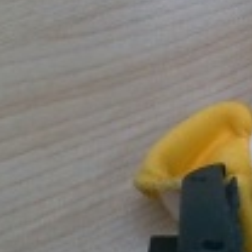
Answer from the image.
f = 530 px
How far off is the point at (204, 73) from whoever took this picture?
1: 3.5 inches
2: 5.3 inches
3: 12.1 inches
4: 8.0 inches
2: 5.3 inches
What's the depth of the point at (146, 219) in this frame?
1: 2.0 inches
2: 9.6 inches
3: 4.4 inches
3: 4.4 inches
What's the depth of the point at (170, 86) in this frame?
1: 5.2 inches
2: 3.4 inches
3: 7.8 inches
1: 5.2 inches
